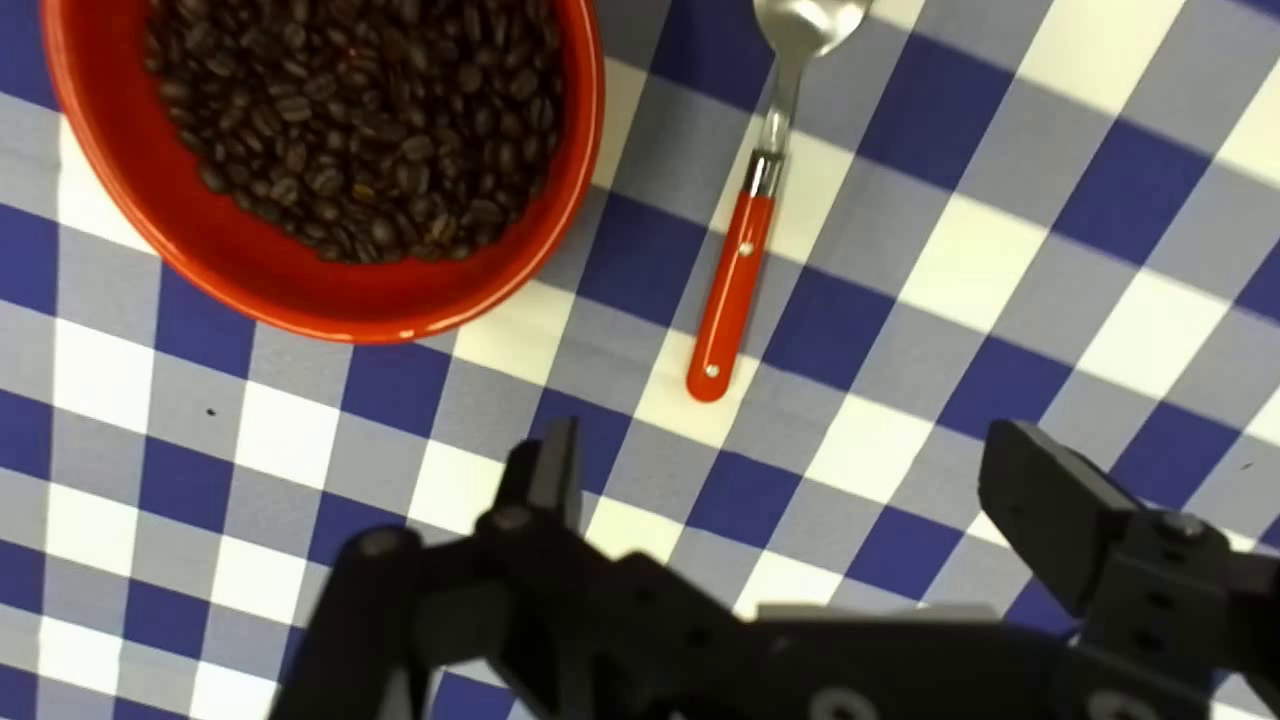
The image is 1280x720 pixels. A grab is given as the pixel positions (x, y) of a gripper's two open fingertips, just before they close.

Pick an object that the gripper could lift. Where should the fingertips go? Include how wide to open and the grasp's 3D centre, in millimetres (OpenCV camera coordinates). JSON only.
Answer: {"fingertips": [[691, 275], [767, 304]], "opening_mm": 33, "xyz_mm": [36, -28, 289]}

